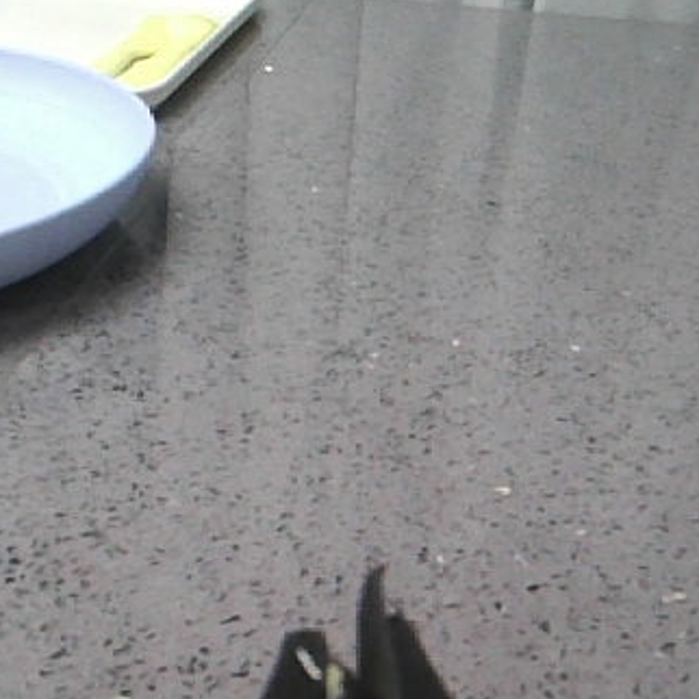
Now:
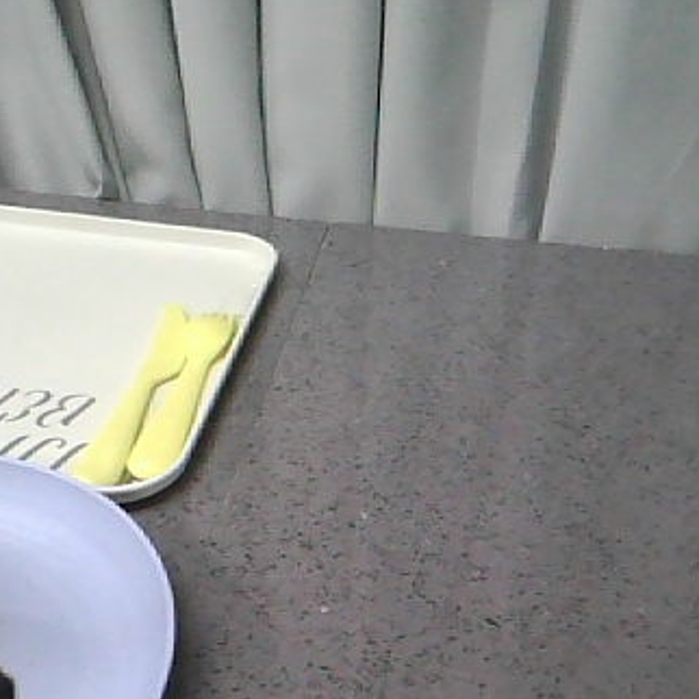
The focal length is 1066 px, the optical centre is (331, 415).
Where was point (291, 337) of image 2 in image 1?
[279, 48]
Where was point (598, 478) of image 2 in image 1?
[599, 134]
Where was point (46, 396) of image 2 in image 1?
hidden
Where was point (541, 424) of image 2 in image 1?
[539, 104]
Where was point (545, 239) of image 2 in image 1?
[540, 10]
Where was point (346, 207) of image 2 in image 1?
out of view
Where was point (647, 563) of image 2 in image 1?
[654, 179]
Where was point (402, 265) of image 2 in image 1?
[393, 18]
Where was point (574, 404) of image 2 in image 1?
[572, 96]
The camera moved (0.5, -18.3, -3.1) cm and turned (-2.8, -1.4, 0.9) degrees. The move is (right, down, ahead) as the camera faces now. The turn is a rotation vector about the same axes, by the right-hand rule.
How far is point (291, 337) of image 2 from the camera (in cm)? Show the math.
Match in image 1: (279, 48)
Lens distortion: small
Without the rotation = (279, 48) rotated by (2.8, 1.4, -0.9) degrees = (298, -10)
Shift in y = -10 - 337 = -347 px
Pixels from centre = -10 - 415 = -425 px
Depth = (focal length × move down - pixels from centre × move ahead) / shift = (1066 × (-18.3) - (-425) × (-3.1)) / (-347) = (-19507.8 - 1317.5) / (-347) = -20825.3 / (-347) = 60.0 cm
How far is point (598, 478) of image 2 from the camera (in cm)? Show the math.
Match in image 1: (599, 134)
Lens distortion: small
Without the rotation = (599, 134) rotated by (2.8, 1.4, -0.9) degrees = (626, 71)
Shift in y = 71 - 478 = -407 px
Pixels from centre = 71 - 415 = -344 px
Depth = (focal length × move down - pixels from centre × move ahead) / shift = (1066 × (-18.3) - (-344) × (-3.1)) / (-407) = (-19507.8 - 1066.4) / (-407) = -20574.2 / (-407) = 50.6 cm
